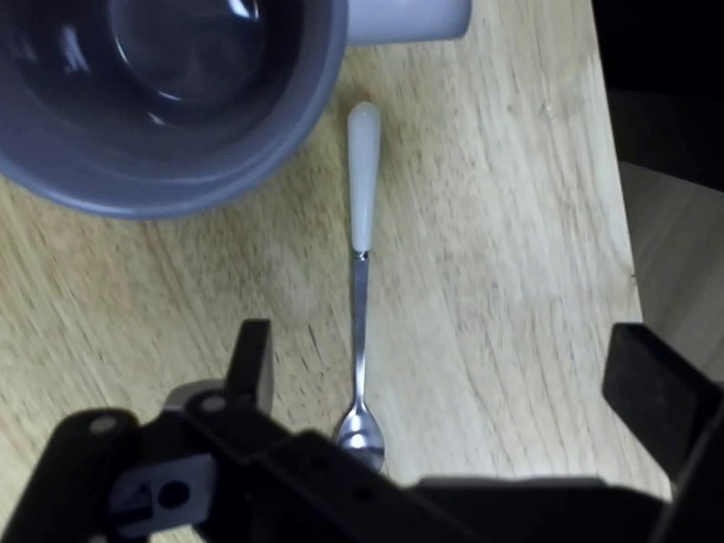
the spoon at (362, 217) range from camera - 261 mm.
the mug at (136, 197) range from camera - 131 mm.
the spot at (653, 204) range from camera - 1054 mm.
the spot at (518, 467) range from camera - 324 mm.
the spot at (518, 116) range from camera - 264 mm.
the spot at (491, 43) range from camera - 252 mm.
